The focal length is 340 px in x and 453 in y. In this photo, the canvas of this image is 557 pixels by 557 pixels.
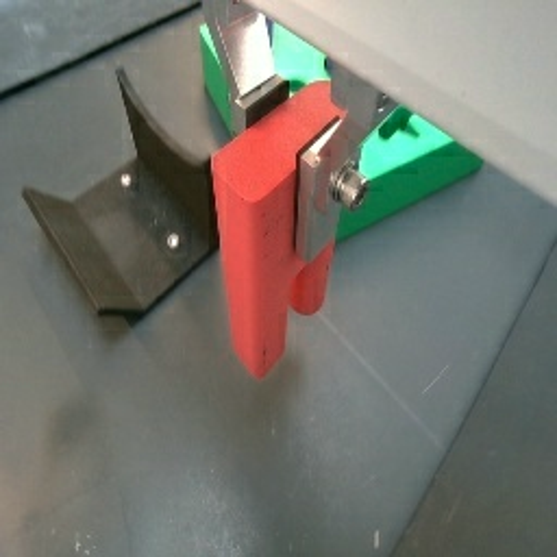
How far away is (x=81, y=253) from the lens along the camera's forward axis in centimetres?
25.8

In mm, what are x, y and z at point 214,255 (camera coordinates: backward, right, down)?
(-295, -50, -15)

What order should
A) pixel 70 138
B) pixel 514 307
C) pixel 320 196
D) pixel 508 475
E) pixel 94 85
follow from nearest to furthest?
pixel 320 196 < pixel 508 475 < pixel 514 307 < pixel 70 138 < pixel 94 85

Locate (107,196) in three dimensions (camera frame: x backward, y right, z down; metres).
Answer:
(-0.311, -0.151, -0.056)

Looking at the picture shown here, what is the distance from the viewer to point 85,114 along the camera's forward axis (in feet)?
1.226

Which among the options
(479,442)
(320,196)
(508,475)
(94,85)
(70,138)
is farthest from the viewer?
(94,85)

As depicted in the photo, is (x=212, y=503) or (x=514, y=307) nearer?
(x=212, y=503)

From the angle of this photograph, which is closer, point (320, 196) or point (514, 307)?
point (320, 196)

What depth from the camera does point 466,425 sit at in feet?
0.747

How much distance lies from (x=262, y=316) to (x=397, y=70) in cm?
10.5

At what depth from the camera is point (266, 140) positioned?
0.127m

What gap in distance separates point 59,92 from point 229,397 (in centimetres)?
34.5

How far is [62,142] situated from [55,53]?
0.368 ft

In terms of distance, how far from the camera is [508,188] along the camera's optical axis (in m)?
0.348

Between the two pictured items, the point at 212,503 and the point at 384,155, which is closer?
the point at 212,503

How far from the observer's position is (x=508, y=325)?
10.88 inches

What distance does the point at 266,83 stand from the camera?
0.133m

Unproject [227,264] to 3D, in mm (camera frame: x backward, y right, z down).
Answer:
(-150, -20, -5)

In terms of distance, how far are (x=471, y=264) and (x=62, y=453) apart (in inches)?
13.38

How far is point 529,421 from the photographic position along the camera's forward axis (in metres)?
0.205

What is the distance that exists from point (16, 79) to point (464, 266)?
495mm

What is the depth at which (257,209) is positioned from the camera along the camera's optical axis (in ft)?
0.386

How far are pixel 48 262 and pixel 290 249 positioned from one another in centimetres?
24.1
